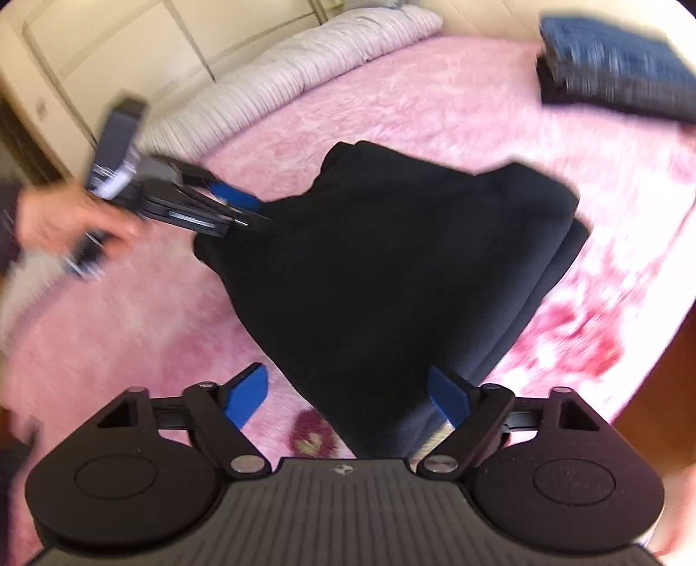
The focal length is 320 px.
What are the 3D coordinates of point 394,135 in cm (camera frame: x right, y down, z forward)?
(7.9, -25.0, 45.9)

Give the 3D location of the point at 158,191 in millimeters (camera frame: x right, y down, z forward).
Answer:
(-144, -82, 216)

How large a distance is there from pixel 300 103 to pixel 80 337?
0.792 metres

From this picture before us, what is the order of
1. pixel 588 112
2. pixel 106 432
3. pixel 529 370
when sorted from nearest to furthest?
pixel 106 432
pixel 529 370
pixel 588 112

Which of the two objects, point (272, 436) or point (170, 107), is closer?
point (272, 436)

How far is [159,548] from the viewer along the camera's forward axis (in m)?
0.033

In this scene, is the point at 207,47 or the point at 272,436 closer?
the point at 272,436

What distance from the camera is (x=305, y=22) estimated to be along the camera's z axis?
5.323 feet

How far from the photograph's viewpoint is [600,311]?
18.3 centimetres

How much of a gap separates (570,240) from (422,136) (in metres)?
0.305

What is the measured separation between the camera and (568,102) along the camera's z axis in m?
0.340

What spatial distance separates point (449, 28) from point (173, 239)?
107.4 centimetres

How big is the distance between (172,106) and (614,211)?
2148 millimetres

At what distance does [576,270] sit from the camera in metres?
0.211

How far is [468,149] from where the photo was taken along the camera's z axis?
365mm

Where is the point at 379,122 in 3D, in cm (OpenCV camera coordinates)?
(6.3, -30.5, 51.3)

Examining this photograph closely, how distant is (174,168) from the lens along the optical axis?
25.3 centimetres

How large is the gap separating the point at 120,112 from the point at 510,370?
1.086ft

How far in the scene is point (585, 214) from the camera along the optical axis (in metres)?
0.235

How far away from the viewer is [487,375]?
0.192m

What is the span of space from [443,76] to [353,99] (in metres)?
0.213

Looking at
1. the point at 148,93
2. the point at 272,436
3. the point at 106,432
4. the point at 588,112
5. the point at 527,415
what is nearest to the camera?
the point at 106,432

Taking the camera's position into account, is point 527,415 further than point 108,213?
No
